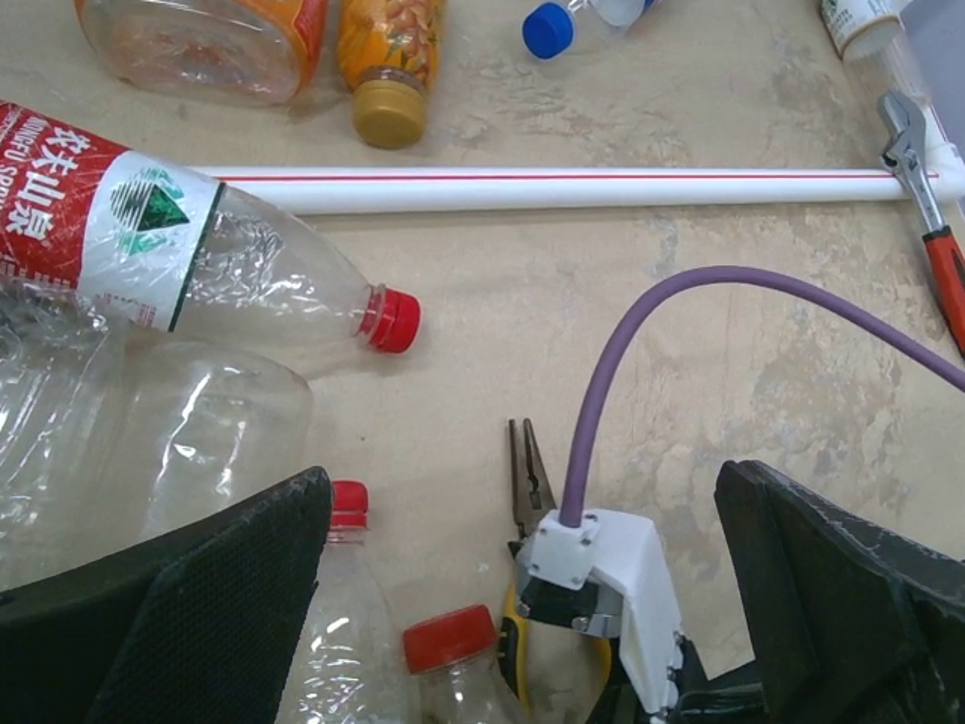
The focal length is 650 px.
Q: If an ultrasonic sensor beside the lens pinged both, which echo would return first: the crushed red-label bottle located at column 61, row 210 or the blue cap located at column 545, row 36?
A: The crushed red-label bottle.
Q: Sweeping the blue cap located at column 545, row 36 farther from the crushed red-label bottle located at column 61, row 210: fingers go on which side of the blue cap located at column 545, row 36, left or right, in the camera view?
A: Left.
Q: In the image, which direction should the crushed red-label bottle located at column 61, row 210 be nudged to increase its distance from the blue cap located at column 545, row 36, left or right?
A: Left.
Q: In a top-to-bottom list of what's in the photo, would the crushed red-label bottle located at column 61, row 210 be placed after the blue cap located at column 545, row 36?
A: Yes.
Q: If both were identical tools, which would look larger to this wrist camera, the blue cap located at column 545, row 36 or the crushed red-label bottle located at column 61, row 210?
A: The crushed red-label bottle.
